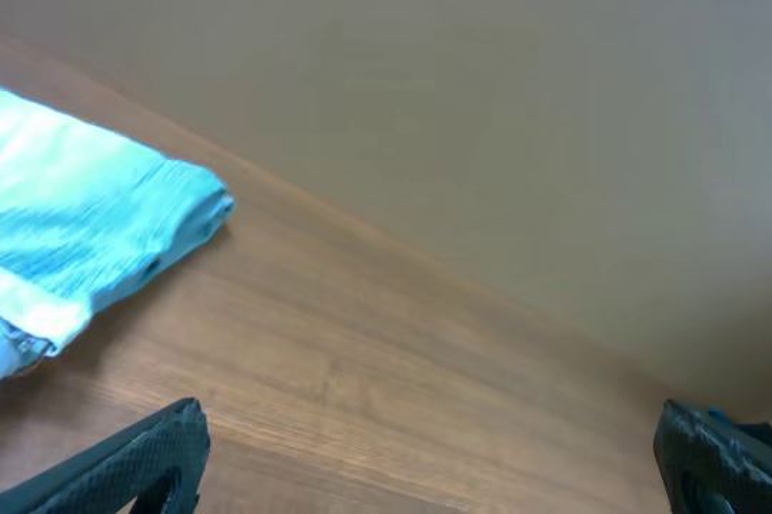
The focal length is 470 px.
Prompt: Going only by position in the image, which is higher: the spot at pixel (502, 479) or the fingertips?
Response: The fingertips

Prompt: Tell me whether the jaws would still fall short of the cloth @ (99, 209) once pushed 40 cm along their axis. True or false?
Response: False

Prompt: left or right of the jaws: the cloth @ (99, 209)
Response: Left

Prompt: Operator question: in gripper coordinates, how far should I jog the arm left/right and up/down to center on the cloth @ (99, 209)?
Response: Left: 23.6 cm, then down: 3.9 cm

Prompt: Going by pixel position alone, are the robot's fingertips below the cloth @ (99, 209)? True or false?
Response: True

